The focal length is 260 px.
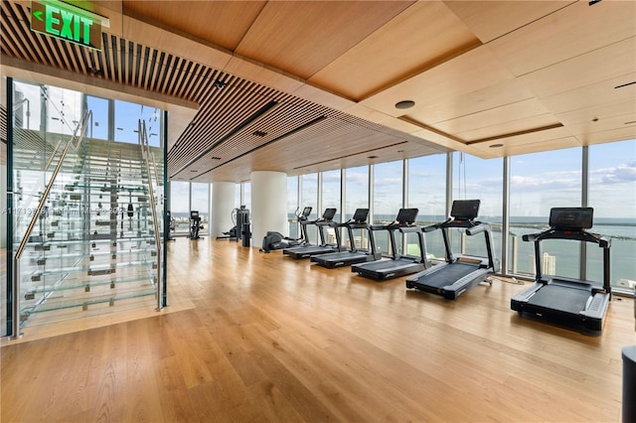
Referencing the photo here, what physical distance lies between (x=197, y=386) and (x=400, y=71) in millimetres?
3647

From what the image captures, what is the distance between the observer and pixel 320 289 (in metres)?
4.79

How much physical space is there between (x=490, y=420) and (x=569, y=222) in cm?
416

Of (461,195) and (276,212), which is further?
(276,212)

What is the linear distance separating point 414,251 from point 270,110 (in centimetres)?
638

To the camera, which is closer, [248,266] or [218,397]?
[218,397]

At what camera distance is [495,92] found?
129 inches

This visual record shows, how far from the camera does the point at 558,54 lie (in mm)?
2377

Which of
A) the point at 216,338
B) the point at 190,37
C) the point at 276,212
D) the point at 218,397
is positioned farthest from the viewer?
the point at 276,212

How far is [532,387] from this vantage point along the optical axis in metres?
2.14

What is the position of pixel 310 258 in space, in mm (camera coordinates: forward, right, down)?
(7539, -214, 1352)

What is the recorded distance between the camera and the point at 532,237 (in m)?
4.67

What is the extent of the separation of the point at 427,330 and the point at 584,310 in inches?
81.3

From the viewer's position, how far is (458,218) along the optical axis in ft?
18.2

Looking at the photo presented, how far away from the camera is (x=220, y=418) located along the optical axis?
1786 millimetres

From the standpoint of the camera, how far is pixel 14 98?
313 cm

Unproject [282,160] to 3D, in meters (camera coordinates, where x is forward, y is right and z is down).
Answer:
(8.49, -1.14, -1.65)

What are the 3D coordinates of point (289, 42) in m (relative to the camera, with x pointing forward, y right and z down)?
(2.51, -0.27, -1.61)

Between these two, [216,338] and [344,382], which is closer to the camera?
[344,382]

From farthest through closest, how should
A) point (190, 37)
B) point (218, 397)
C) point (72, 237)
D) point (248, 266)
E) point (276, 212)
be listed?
point (276, 212) > point (248, 266) > point (72, 237) > point (190, 37) > point (218, 397)

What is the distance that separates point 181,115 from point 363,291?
4.37m

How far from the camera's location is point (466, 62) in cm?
263

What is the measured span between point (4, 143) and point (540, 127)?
1168 cm
